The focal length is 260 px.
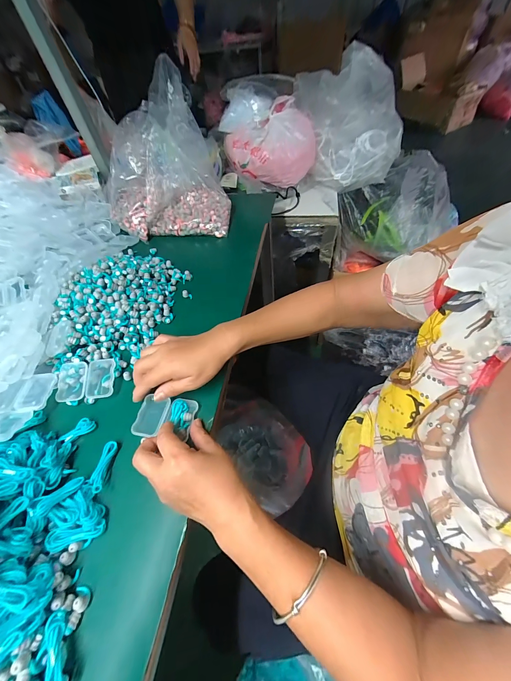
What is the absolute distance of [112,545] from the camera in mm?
269

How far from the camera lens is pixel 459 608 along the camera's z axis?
20.2 centimetres

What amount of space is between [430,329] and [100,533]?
0.40 metres

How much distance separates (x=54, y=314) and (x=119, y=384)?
17.3 centimetres

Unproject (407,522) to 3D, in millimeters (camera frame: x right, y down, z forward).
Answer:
(141, 170, 239)

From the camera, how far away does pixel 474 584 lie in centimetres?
18.4

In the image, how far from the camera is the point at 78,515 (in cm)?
27.1

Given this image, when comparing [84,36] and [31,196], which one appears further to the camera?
[84,36]

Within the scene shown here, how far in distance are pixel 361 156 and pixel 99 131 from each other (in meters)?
0.71

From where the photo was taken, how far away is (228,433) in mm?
943

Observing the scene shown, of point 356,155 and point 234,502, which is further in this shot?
point 356,155

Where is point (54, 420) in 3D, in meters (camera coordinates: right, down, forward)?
(-0.284, 0.113, 0.363)

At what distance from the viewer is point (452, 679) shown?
168 millimetres

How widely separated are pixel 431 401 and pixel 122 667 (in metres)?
0.36

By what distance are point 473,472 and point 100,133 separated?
1.01 m

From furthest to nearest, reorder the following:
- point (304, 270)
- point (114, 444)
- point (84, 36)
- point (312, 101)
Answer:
1. point (304, 270)
2. point (84, 36)
3. point (312, 101)
4. point (114, 444)

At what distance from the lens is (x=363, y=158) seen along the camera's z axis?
0.72 metres

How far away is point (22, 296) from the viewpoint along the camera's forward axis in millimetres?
479

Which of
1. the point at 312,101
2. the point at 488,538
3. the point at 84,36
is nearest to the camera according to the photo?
the point at 488,538

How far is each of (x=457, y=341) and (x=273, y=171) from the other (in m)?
0.67

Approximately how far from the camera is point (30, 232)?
558 mm

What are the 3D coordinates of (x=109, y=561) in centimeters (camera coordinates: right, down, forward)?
(-14.9, 22.6, 26.3)

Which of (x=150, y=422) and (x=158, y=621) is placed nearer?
(x=158, y=621)
